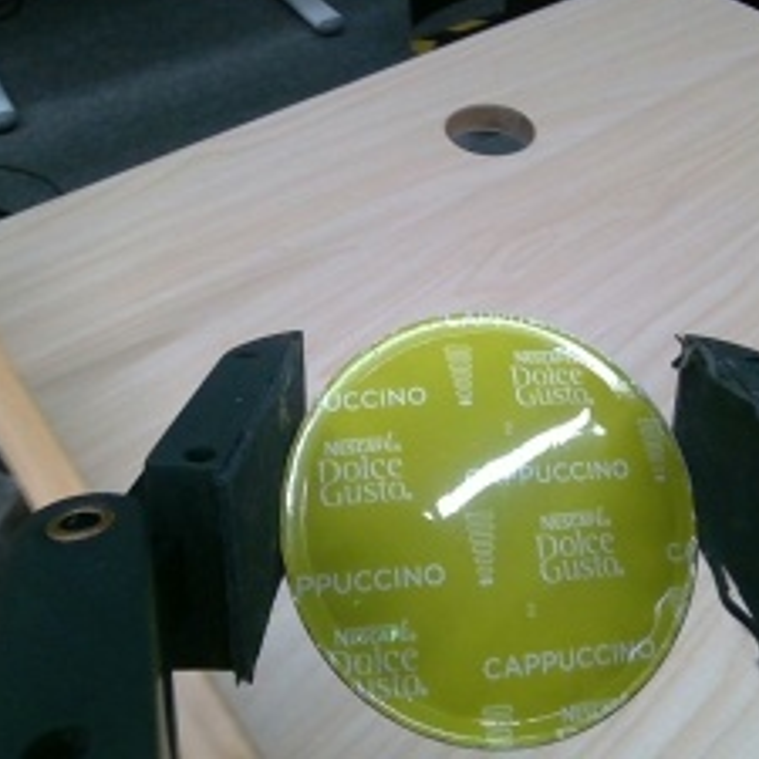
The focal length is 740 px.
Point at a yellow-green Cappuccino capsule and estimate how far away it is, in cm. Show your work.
Pixel: (487, 514)
Endpoints: (285, 531), (693, 531)
Apparent span = 693 - 285 = 408 px
Physical span: about 4.4 cm
Distance from the camera = focal length * physical span / apparent span = 740 * 4.4 / 408 = 8.0 cm
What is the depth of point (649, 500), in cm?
8.0
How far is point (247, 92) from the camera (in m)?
1.634
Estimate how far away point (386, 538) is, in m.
0.077
